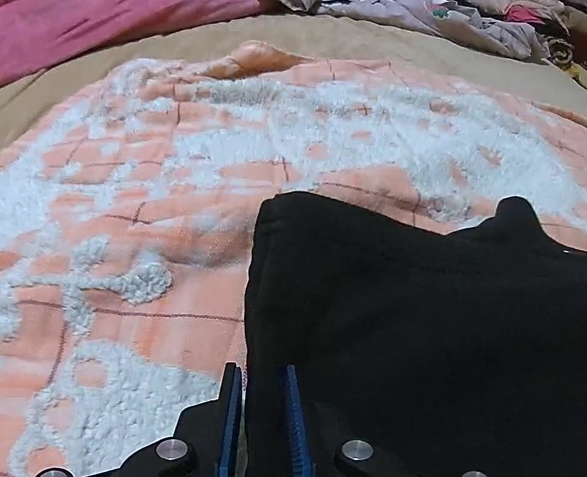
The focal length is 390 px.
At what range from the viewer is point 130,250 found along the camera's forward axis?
0.516 ft

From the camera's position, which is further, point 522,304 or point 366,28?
point 366,28

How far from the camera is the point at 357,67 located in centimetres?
41.3

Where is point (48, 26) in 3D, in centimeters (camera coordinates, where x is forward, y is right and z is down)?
(47.3, -38.6, -36.8)

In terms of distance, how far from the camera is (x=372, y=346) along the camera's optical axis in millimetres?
123

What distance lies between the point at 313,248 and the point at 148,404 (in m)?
0.08

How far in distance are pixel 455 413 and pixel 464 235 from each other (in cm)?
9.5

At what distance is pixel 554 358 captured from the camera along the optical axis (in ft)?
0.39

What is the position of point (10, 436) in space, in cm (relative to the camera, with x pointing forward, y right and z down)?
(9.9, -10.3, 7.0)

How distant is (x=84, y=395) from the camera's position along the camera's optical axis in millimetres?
118

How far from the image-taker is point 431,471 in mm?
98

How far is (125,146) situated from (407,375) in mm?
237

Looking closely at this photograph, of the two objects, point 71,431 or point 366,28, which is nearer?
point 71,431

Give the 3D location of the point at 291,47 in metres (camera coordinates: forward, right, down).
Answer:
(0.499, 0.002, -0.270)

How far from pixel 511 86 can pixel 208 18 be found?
20.88 inches

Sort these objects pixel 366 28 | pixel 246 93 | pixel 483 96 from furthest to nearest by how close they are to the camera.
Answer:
1. pixel 366 28
2. pixel 483 96
3. pixel 246 93

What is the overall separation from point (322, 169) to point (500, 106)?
0.31 metres

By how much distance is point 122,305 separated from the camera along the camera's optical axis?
0.483 ft

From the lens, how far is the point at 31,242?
163 mm

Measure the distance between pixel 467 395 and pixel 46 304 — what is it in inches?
6.52

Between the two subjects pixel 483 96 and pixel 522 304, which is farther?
pixel 483 96

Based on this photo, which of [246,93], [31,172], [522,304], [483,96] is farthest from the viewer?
[483,96]

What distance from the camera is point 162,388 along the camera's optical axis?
125mm
